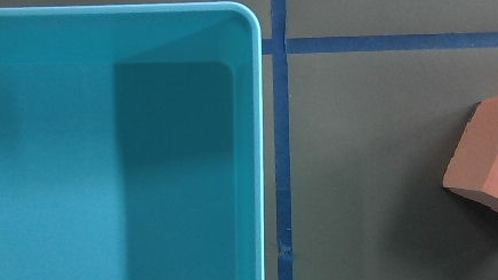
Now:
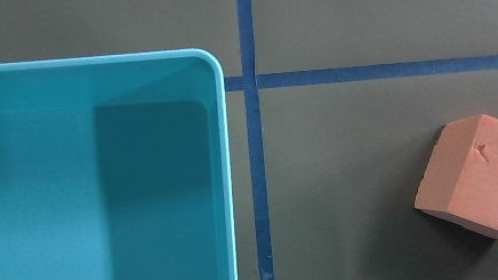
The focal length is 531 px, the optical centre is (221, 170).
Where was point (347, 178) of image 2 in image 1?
[374, 152]
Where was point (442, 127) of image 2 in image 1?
[478, 103]
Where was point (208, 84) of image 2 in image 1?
[241, 42]
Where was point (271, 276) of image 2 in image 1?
[289, 248]
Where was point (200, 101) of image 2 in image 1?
[225, 63]
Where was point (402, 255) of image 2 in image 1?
[426, 234]
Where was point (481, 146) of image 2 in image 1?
out of view
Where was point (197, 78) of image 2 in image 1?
[228, 36]
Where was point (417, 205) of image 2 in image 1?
[445, 183]
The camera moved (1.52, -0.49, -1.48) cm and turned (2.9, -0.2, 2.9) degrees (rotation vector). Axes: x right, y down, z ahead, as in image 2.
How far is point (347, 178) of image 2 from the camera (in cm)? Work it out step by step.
Same point in image 1: (374, 152)
Lens distortion: small
Corrected for the turn = (374, 152) rotated by (-2.9, 0.2, -2.9) degrees = (375, 171)
Parallax in x = 375 - 347 = 28 px
Pixels from centre = 375 - 221 = 154 px
Depth = (focal length · move right - pixels from centre · move ahead) / parallax = (531 · 1.52 - 154 · (-1.48)) / 28 = (807.12 - (-227.92)) / 28 = 1035.04 / 28 = 37.0 cm
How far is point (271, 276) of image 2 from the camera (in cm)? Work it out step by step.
Same point in image 1: (289, 248)
Lens distortion: small
Corrected for the turn = (289, 248) rotated by (-2.9, 0.2, -2.9) degrees = (296, 272)
Parallax in x = 296 - 271 = 25 px
Pixels from centre = 296 - 221 = 75 px
Depth = (focal length · move right - pixels from centre · move ahead) / parallax = (531 · 1.52 - 75 · (-1.48)) / 25 = (807.12 - (-111)) / 25 = 918.12 / 25 = 36.7 cm
